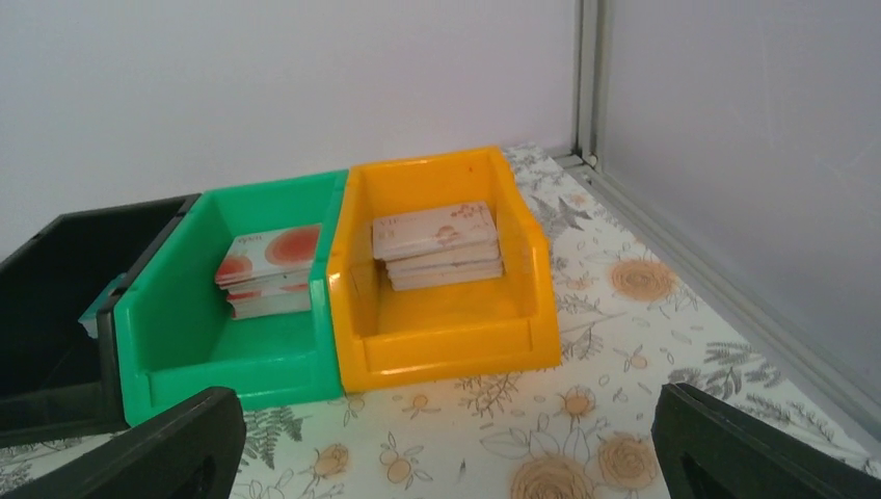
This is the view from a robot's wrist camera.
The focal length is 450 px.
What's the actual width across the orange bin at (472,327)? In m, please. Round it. The true width of the orange bin at (472,327) is 0.12 m.
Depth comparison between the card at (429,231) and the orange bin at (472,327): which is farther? Of the card at (429,231) and the orange bin at (472,327), the one with the larger depth is the card.
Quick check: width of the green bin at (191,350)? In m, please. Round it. A grasp on the green bin at (191,350) requires a jaw opening of about 0.12 m.
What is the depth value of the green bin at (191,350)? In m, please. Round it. The camera sees the green bin at (191,350) at a depth of 0.29 m.
